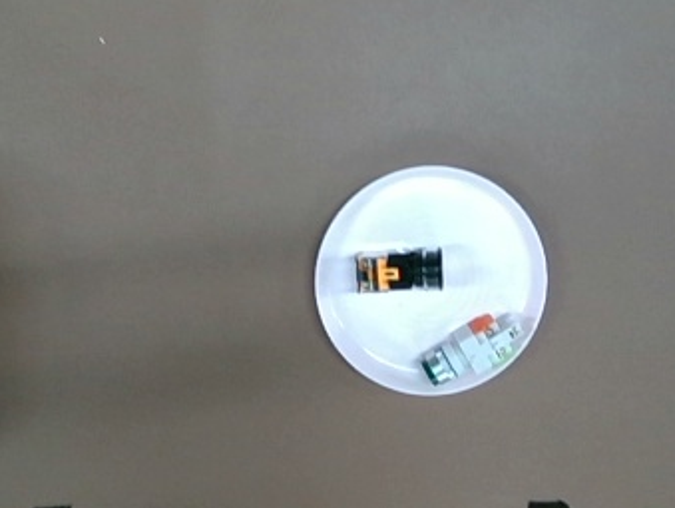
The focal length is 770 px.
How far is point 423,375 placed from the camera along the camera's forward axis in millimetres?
630

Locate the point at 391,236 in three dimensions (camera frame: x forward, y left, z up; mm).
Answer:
(619, -43, 14)

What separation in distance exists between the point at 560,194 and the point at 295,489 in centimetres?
32.9

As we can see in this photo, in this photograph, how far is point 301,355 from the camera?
63.9 centimetres

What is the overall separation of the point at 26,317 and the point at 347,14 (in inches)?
14.13

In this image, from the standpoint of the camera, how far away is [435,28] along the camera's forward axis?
1.966ft

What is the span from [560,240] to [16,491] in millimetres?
502

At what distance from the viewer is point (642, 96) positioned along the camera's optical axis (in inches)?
23.72

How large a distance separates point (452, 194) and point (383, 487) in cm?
25.3

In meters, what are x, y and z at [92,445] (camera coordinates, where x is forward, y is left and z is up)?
(0.654, 0.206, -0.161)

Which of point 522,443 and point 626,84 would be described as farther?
point 522,443

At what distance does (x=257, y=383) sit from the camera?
64.3cm

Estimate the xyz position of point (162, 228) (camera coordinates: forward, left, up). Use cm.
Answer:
(62.7, 14.2, 2.1)

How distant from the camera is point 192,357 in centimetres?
64.1

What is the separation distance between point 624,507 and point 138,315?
438 millimetres

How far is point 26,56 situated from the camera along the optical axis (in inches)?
24.01

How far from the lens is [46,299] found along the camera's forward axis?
637mm

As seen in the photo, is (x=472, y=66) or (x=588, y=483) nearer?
(x=472, y=66)

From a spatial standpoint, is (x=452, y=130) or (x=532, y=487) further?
(x=532, y=487)

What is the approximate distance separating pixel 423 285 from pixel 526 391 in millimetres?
136

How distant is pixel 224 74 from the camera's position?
60.9cm
